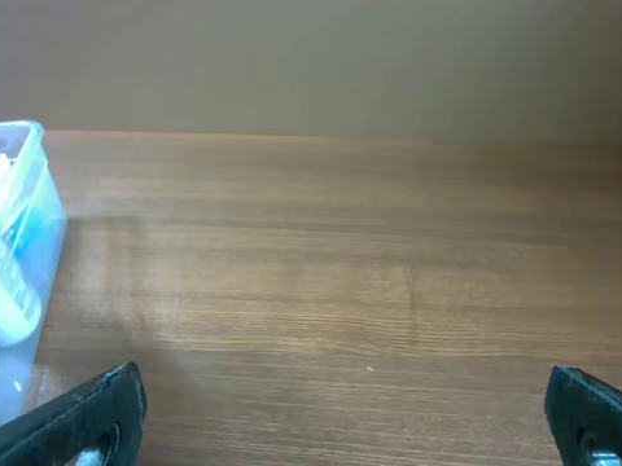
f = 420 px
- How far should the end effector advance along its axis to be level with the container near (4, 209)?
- about 17.5 centimeters
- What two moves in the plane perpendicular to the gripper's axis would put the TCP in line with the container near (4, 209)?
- left: 22.7 centimeters / down: 2.7 centimeters
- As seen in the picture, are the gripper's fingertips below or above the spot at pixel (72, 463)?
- above
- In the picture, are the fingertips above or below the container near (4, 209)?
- below
